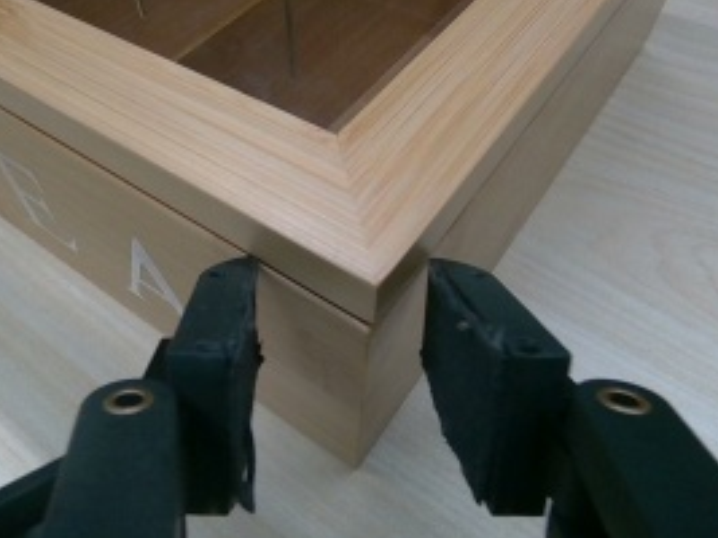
1. In this picture, how far from the camera is the point at 60,270?
approximately 19.3 centimetres
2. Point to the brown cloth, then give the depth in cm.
not visible
3. More than 14 centimetres between the camera and the box near 127,92?
nope
4. The point at 146,523 or the point at 498,82: which one is farther away from the camera?
the point at 498,82
